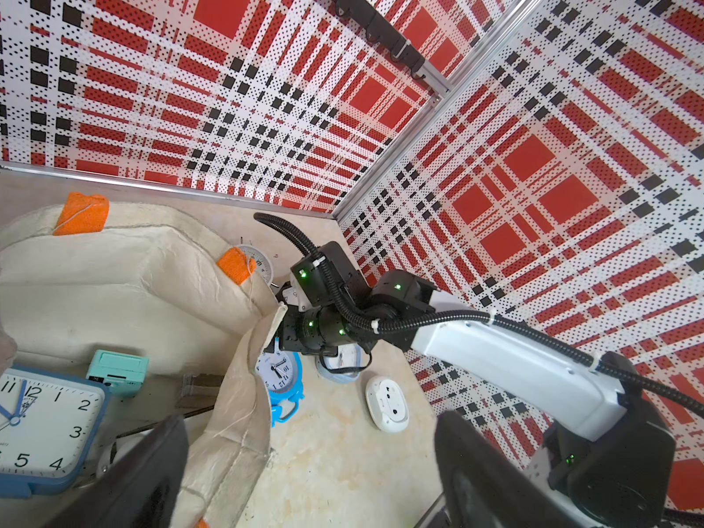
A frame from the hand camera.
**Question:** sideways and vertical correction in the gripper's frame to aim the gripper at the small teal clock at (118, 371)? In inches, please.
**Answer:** 9.1 inches left / 7.2 inches down

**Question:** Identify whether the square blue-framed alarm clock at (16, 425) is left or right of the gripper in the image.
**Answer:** left

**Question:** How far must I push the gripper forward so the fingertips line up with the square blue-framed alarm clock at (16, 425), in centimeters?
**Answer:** 13.7 centimeters

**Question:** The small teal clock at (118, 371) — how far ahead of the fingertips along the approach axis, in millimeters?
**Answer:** 199 millimeters

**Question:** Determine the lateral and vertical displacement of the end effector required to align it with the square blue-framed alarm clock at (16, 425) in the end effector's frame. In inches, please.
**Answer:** 11.8 inches left / 7.4 inches down

